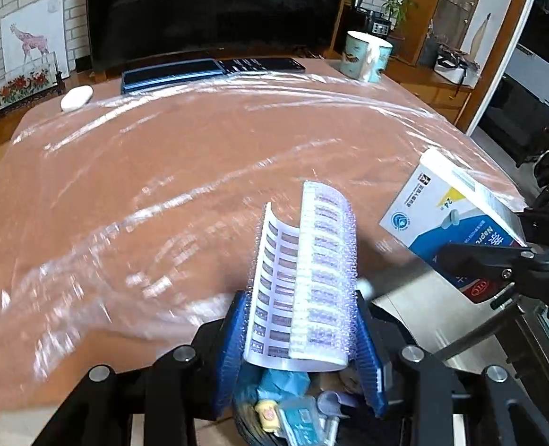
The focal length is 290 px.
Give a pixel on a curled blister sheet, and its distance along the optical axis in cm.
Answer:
(304, 282), 9.1 cm

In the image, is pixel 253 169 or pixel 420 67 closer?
pixel 253 169

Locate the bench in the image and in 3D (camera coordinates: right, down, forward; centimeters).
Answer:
(158,183), at (-10.6, -3.7, 24.9)

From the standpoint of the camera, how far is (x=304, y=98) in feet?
1.273

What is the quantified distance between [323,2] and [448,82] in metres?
1.217

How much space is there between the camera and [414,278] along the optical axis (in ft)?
0.704

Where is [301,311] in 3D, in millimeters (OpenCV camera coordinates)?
(8, 27, 85)

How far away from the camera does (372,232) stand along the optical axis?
24.0 cm

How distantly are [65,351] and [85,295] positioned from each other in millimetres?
44

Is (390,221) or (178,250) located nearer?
(390,221)

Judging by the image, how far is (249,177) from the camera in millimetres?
265

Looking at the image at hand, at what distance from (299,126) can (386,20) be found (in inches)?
64.69

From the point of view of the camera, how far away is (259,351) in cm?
8.4

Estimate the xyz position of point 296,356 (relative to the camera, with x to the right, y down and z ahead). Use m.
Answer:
(0.006, 0.039, 0.077)

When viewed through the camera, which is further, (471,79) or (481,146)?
(481,146)

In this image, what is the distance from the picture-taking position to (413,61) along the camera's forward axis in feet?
5.733

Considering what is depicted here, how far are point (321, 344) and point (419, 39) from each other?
2311 millimetres

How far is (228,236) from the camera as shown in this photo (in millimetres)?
220

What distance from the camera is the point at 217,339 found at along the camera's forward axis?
80 mm
